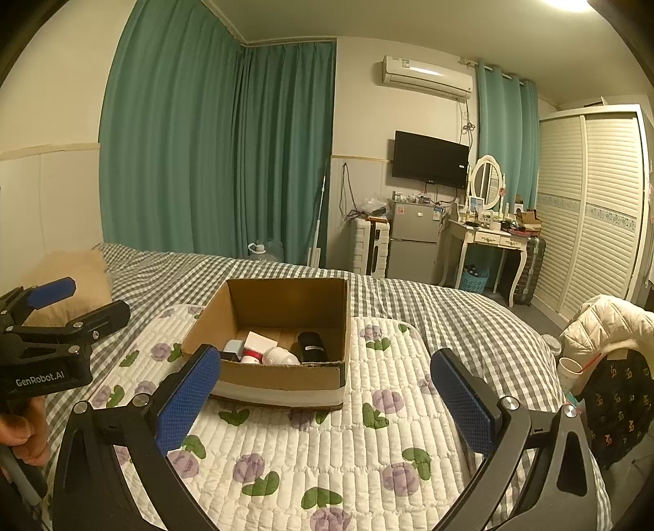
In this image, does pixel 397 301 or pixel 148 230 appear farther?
pixel 148 230

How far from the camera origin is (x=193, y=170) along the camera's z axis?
150.2 centimetres

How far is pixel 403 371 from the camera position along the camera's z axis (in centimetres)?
37.1

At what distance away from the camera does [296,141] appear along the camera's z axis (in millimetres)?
2119

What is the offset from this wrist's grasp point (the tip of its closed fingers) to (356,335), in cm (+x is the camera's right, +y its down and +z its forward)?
(5.5, 7.8, 33.1)

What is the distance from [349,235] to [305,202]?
51.6 centimetres

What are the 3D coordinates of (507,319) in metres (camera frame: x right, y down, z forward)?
(0.372, 0.092, 0.417)

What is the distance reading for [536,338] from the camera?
1.171ft

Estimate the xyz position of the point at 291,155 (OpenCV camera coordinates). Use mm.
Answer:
(-329, -1106, 2152)

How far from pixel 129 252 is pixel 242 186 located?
1.681m

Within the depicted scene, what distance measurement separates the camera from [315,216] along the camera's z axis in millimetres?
2354

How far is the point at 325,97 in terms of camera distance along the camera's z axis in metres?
1.956

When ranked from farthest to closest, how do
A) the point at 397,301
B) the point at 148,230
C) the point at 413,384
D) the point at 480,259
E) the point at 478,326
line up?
the point at 480,259, the point at 148,230, the point at 397,301, the point at 478,326, the point at 413,384

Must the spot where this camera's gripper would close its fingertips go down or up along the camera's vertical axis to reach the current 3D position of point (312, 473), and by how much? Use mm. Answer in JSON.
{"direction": "down", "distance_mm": 203}

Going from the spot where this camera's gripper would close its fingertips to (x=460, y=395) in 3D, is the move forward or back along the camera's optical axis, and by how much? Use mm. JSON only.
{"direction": "back", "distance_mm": 55}

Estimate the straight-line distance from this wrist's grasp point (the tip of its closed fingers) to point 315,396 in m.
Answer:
0.208

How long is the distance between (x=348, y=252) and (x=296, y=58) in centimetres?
207.6

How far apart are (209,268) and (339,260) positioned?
72.25 inches

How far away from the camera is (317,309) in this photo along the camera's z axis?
1.490ft

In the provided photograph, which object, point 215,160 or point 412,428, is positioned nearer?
point 412,428

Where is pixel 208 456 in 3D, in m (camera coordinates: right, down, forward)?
(-0.151, 0.233, 0.234)

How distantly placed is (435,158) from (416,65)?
36.74 inches

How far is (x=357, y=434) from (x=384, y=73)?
8.232ft

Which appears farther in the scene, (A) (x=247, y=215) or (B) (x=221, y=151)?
(A) (x=247, y=215)

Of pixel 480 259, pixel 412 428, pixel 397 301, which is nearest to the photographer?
pixel 412 428

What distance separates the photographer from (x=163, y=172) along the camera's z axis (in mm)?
1197

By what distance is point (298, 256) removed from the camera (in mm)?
2501
